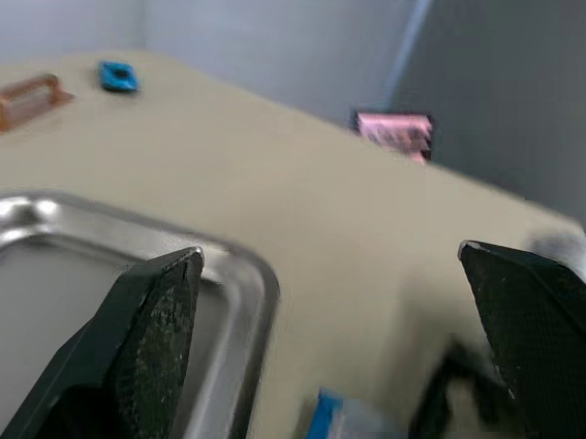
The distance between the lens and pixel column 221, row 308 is 10.0 in.
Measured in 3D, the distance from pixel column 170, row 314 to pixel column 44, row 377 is 1.0 in.
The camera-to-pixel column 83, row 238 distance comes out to 11.3 in.
